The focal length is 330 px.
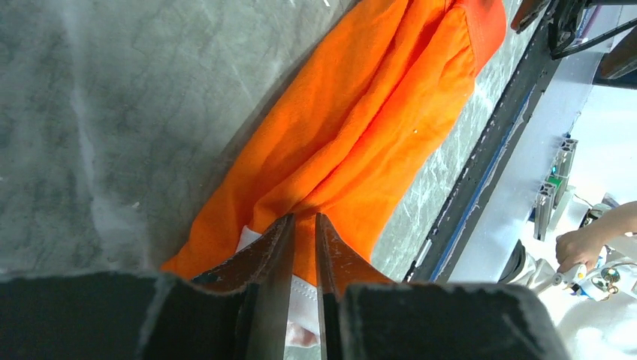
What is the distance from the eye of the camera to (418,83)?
0.149m

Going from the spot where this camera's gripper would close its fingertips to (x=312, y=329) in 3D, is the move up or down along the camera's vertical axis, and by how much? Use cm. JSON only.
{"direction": "down", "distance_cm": 4.8}

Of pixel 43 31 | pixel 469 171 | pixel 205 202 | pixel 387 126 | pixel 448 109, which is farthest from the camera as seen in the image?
pixel 469 171

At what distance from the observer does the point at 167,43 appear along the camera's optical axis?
97mm

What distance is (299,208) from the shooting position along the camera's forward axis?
0.471 feet

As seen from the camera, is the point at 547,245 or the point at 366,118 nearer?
the point at 366,118

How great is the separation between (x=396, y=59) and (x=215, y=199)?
97 millimetres

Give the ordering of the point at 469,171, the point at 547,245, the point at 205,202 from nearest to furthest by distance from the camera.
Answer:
the point at 205,202, the point at 469,171, the point at 547,245

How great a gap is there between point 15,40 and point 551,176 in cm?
98.3

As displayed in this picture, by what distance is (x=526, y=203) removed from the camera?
65.2 cm

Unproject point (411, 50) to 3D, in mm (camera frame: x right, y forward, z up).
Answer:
(42, 146, 59)

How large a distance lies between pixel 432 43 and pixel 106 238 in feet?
0.504

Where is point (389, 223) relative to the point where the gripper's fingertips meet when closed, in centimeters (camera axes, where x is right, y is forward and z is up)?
(6.0, 9.6, -1.4)

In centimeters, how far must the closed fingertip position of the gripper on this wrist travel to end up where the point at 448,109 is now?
10.2

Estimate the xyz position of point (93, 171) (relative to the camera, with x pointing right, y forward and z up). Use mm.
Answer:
(-66, 95, 3)

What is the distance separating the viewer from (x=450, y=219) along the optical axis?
13.45 inches

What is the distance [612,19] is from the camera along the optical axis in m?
0.515

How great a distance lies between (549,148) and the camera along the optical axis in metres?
0.642

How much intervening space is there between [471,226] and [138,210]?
385 mm

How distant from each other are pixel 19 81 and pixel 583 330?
1.225m

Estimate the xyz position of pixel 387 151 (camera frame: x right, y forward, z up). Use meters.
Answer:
(0.034, 0.158, 0.015)

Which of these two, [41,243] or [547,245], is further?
[547,245]

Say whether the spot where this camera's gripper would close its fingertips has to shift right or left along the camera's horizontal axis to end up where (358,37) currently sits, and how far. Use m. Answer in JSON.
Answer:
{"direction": "right", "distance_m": 0.023}

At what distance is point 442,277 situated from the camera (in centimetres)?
37.7

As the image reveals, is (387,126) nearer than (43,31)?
No

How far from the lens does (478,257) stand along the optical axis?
0.494 meters

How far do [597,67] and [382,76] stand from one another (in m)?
0.858
